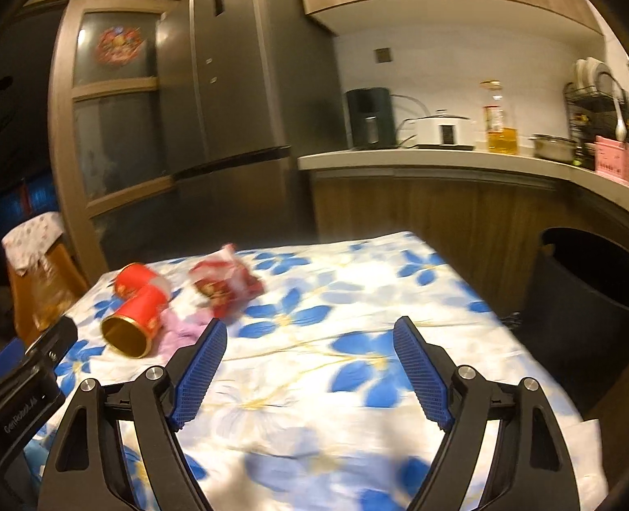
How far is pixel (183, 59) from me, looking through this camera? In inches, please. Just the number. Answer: 30.5
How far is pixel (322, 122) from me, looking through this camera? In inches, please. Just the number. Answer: 41.1
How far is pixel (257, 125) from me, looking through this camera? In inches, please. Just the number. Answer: 30.9
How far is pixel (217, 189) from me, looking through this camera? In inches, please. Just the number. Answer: 39.2
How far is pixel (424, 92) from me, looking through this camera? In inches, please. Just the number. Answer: 40.1
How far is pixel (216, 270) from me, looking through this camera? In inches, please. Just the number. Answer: 10.8
